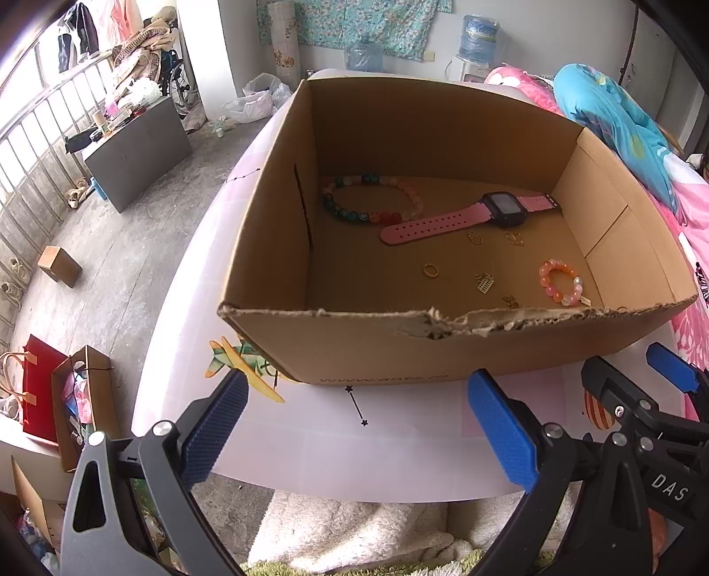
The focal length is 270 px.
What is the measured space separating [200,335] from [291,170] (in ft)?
0.46

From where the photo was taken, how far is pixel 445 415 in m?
0.16

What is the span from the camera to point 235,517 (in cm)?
45.1

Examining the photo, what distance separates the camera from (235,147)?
1.17 meters

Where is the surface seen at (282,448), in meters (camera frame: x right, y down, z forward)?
(-0.046, 0.096, 0.151)

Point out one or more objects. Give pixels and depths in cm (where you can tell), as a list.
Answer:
- multicoloured bead bracelet (372, 199)
- gold ring (430, 270)
- open-topped cardboard box (377, 350): 9.8 cm
- pink-strapped watch (469, 215): 23.4 cm
- pale table (310, 438): 15.5 cm

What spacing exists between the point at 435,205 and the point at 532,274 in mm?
114

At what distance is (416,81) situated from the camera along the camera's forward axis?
0.566 ft

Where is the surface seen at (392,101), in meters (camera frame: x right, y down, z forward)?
(0.033, -0.173, 0.192)

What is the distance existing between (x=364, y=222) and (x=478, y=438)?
19.7 centimetres

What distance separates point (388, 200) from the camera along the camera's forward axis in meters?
0.25

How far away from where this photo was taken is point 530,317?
0.08 m

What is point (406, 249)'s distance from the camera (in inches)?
8.72

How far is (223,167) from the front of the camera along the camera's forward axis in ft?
3.54

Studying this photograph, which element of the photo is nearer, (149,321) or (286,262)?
(286,262)

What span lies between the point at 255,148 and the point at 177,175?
3.883 feet

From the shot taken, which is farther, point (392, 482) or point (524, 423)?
point (392, 482)

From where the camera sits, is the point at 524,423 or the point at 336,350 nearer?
the point at 524,423
